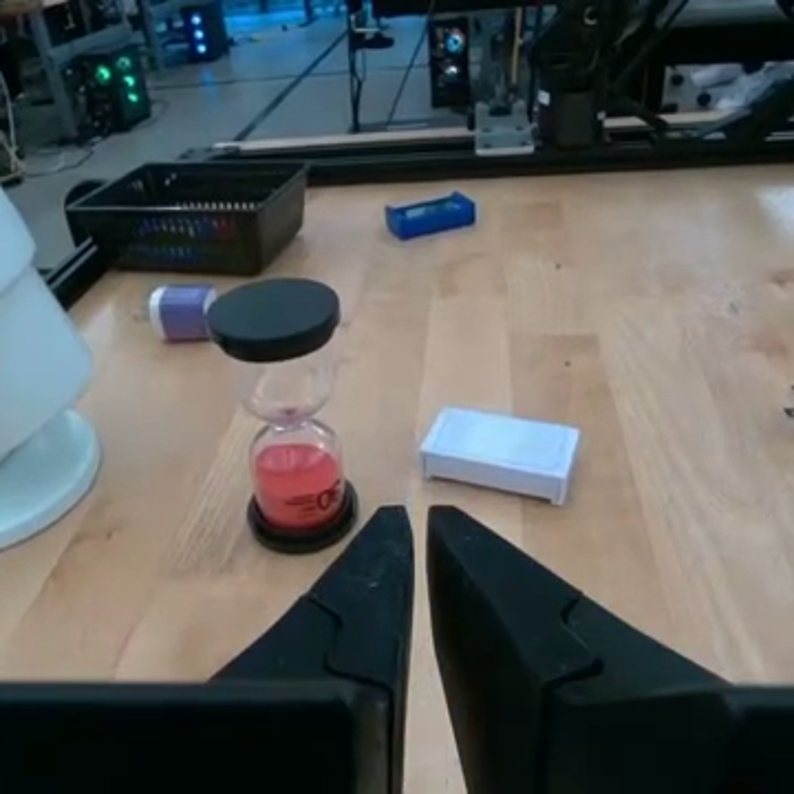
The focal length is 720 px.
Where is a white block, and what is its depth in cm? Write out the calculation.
Position in the image: (495, 451)
Endpoints: (427, 437), (572, 467)
Apparent size = √((572 - 427)² + (467 - 437)²) = 148 px
Real size ≈ 6.0 cm
Distance from the camera = focal length × real size / apparent size = 720 × 6.0 / 148 = 29.2 cm
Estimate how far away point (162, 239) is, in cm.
51.6
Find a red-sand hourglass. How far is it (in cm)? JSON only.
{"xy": [274, 320], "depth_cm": 23.6}
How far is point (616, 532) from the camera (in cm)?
27.2
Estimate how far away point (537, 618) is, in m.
0.069
